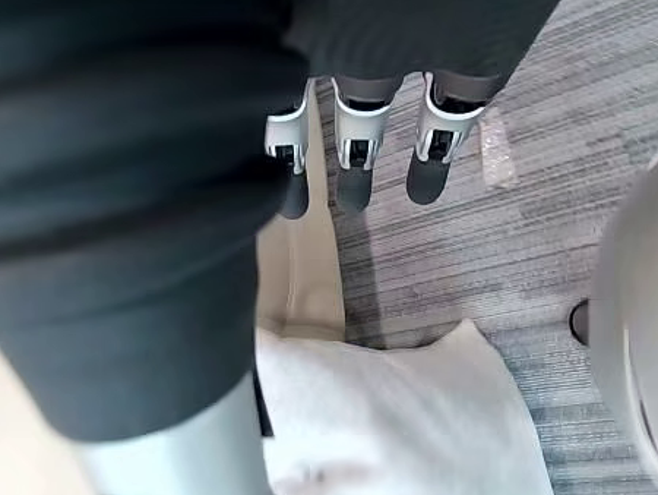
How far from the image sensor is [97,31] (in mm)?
44

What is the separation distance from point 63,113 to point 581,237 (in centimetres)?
57.0

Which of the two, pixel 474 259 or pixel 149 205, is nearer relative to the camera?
pixel 149 205

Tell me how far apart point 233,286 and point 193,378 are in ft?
0.049

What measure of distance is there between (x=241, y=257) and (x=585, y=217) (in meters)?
0.551

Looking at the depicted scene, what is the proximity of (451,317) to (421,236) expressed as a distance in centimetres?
11.3

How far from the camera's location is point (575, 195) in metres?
0.530

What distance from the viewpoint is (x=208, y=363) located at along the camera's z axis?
0.067m

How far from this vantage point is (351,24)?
72 mm

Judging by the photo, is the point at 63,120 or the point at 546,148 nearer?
the point at 63,120

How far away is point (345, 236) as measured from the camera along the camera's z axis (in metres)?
0.644

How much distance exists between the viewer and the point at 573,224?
52.3 centimetres

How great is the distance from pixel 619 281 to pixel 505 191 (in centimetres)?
46.1

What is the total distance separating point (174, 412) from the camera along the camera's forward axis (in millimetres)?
66

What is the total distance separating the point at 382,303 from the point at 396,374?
0.151m

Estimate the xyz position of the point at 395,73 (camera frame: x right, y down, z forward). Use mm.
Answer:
(13, -35, 89)

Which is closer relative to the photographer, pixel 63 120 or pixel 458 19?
pixel 63 120

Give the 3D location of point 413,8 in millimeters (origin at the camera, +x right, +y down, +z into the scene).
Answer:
(14, -39, 71)

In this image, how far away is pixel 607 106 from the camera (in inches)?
21.12

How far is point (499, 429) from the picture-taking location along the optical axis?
0.472 m

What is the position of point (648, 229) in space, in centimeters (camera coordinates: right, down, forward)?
(8.7, -0.5, 12.1)

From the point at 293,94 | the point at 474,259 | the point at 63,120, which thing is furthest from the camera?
the point at 474,259

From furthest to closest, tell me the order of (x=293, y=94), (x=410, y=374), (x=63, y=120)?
1. (x=410, y=374)
2. (x=293, y=94)
3. (x=63, y=120)
